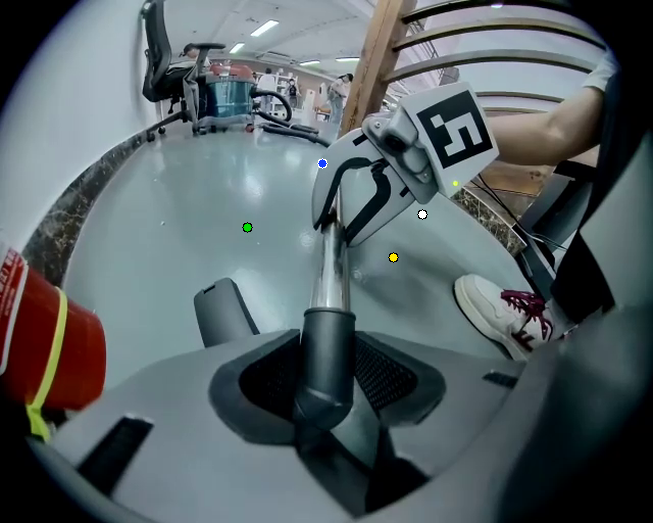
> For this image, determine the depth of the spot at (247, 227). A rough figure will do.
The spot at (247, 227) sits about 225 mm away.
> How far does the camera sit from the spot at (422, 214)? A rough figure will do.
Its depth is about 438 mm.
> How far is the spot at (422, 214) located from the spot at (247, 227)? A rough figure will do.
Somewhere around 494 mm.
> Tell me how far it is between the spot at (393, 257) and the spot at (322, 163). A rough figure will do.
It comes to 199 mm.
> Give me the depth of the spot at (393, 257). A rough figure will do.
264 mm from the camera.
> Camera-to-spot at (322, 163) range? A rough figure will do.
143 mm or so.
